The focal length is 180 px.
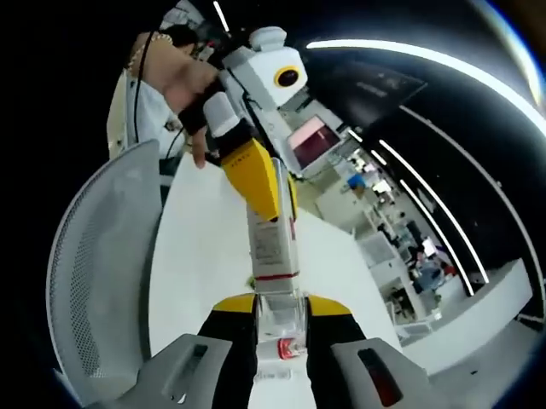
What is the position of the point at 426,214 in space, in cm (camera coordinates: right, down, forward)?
(438.3, 7.9, 425.7)

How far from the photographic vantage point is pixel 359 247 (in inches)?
71.49

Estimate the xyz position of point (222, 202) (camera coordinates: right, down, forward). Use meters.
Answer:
(-0.187, -0.028, 0.524)

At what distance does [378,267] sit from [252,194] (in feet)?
7.920

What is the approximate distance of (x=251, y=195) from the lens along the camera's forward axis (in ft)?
0.359

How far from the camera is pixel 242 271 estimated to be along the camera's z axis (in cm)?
41.6

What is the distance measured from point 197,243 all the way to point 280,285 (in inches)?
13.03

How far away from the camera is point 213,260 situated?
37.7 centimetres

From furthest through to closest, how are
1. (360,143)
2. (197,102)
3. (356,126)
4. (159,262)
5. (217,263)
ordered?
(360,143) → (356,126) → (217,263) → (159,262) → (197,102)

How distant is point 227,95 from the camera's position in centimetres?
11.9

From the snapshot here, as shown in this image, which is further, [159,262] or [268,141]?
[159,262]

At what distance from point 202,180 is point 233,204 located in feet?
0.419

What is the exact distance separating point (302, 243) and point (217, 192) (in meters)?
0.372

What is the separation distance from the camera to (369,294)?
2.797ft

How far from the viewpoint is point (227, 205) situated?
0.532 metres

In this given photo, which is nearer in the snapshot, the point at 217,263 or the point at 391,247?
the point at 217,263

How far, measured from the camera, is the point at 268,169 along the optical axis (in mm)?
112

